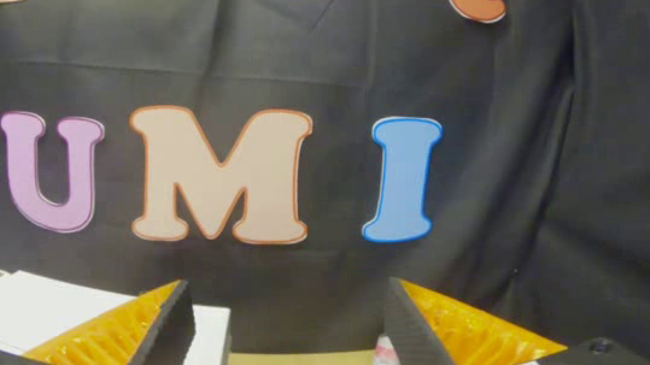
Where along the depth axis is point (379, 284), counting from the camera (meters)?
0.862 meters
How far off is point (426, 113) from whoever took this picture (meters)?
0.828 meters
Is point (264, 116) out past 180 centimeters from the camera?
no
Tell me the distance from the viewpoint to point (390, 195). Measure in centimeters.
83.5 centimeters
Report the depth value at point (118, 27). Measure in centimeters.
69.4 centimeters
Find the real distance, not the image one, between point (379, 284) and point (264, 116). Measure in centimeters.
50.0 centimeters
